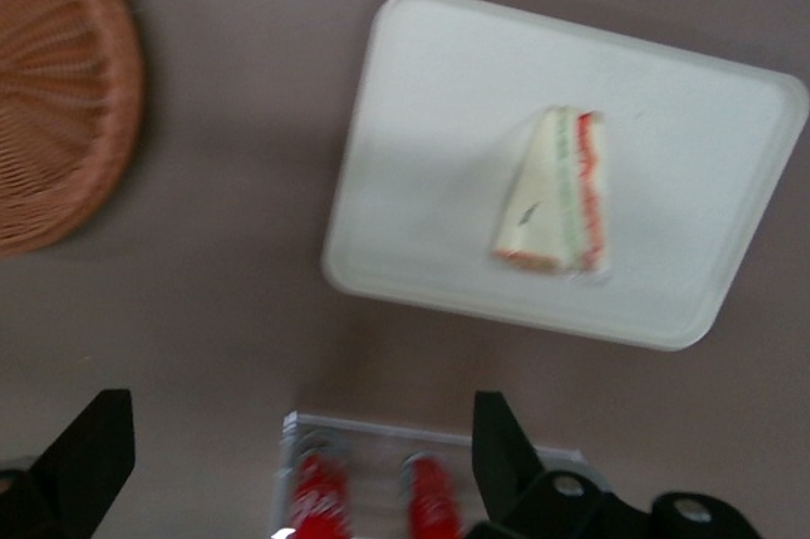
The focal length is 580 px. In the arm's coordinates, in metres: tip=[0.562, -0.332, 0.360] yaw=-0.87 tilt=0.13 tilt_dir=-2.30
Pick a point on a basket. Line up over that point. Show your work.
Basket: pixel (8, 61)
Where the gripper would land: (326, 155)
Gap right in the image ~ -0.249 m
Gap up in the image ~ 0.082 m
Image right, in the arm's axes = (cos(yaw), sin(yaw)) = (cos(-0.87), sin(-0.87)) = (0.645, -0.764)
Image up, in the arm's axes = (-sin(yaw), cos(yaw)) = (0.764, 0.645)
Move = gap right * image right + gap up * image up = -0.249 * (0.645, -0.764) + 0.082 * (0.764, 0.645) = (-0.098, 0.243) m
Target = tip + move = (0.562, -0.332) + (-0.098, 0.243) = (0.464, -0.089) m
Distance to move = sqrt((-0.098)**2 + 0.243**2) = 0.262 m
Already lined up (within 0.02 m)? 0.262 >= 0.02, so no
